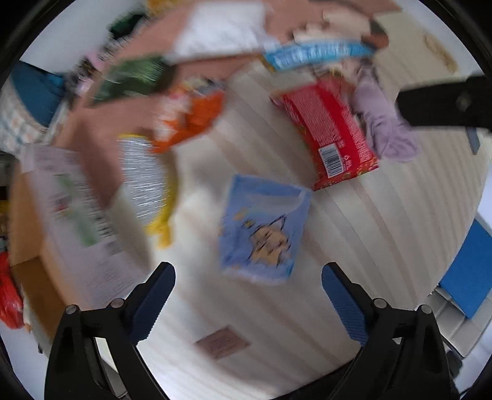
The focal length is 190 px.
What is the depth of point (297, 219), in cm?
18.8
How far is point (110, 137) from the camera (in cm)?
19.7
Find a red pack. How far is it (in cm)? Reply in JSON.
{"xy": [328, 128], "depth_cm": 15.1}
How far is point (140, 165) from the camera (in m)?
0.163
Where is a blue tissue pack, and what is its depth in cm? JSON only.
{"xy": [265, 215], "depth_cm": 19.0}
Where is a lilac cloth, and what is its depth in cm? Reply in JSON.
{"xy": [380, 115], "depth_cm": 15.3}
